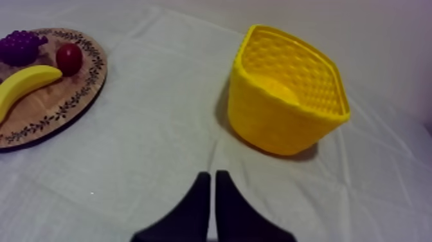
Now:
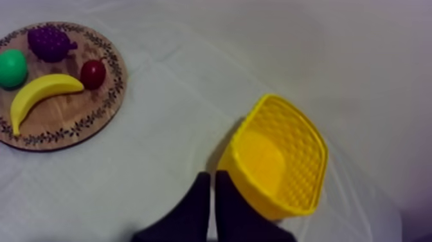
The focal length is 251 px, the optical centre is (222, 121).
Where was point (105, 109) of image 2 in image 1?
[89, 86]
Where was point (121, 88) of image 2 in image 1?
[102, 65]
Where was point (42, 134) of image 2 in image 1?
[25, 127]
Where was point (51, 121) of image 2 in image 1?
[34, 114]
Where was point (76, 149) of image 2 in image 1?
[66, 132]
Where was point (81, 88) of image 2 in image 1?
[60, 74]
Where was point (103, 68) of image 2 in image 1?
[79, 51]
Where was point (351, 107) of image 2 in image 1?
[340, 30]
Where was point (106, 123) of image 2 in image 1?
[94, 99]
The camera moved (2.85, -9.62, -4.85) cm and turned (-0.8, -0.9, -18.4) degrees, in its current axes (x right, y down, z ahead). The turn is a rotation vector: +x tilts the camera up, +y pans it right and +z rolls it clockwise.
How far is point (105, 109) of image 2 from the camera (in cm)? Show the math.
Match in image 1: (89, 86)
Lens distortion: too large to triangulate
Estimated depth ≈ 38.4 cm
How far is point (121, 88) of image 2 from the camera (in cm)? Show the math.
Match in image 1: (102, 65)
Lens distortion: too large to triangulate
Estimated depth ≈ 42.4 cm
